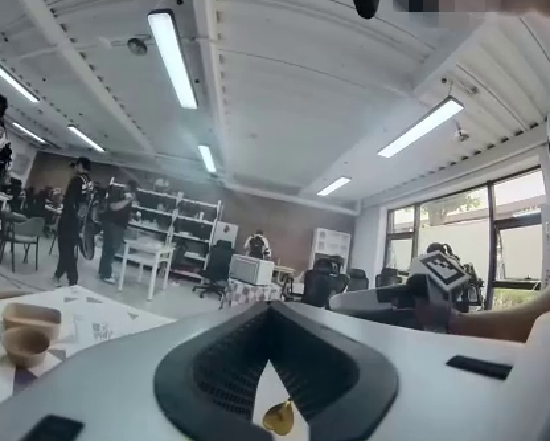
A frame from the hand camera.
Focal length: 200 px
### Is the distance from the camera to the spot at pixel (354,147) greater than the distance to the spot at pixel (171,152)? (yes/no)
No

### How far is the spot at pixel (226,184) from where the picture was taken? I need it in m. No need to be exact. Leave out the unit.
4.8

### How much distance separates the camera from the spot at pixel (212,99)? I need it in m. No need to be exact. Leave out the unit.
2.1

